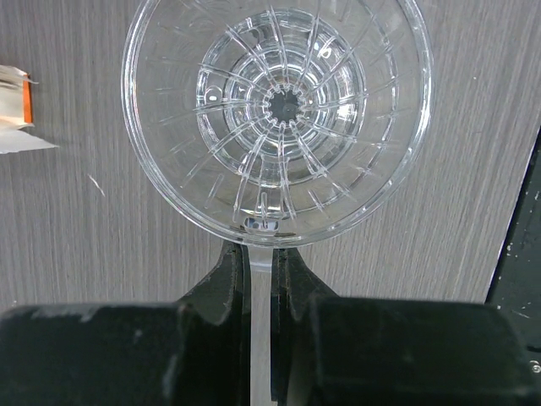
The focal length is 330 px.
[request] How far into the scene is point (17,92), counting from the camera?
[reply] 11.4 inches.
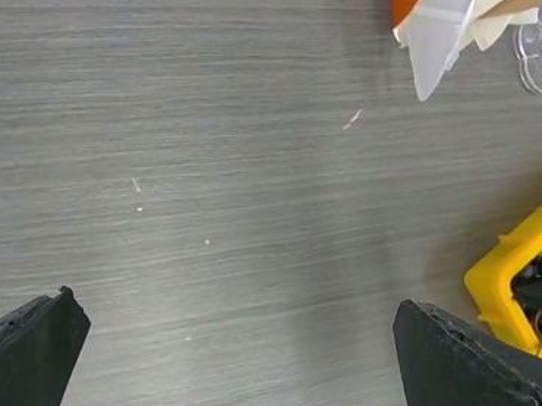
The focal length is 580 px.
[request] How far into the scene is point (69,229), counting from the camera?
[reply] 15.6 inches.
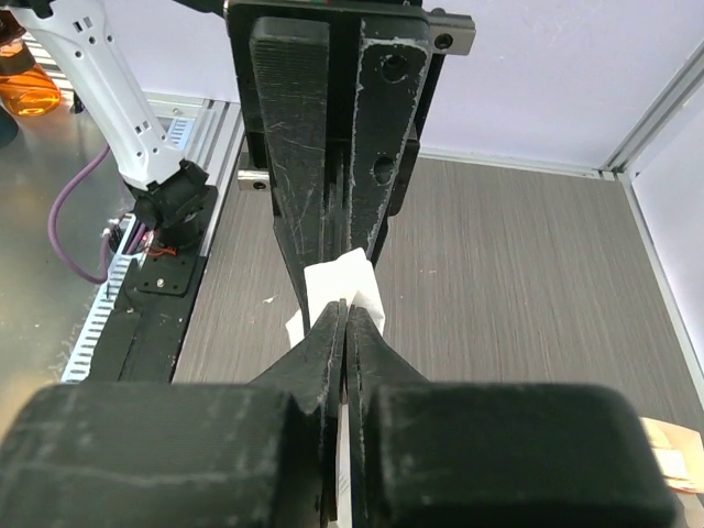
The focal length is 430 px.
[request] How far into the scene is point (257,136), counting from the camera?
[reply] 7.3 inches.
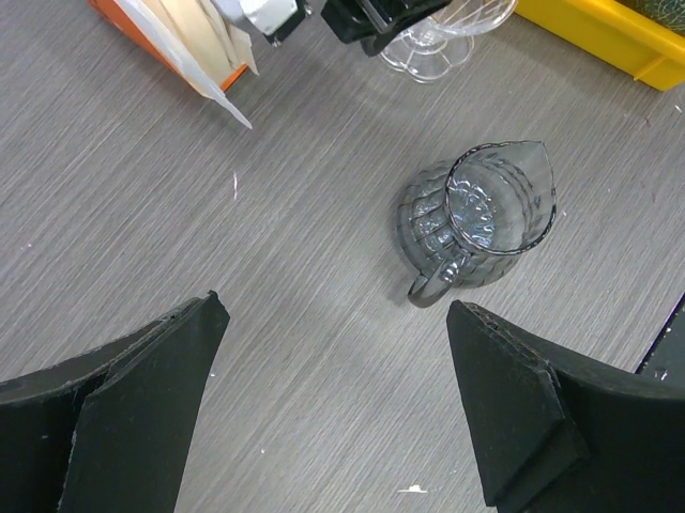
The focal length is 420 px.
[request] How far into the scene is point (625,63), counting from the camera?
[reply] 15.0 inches.
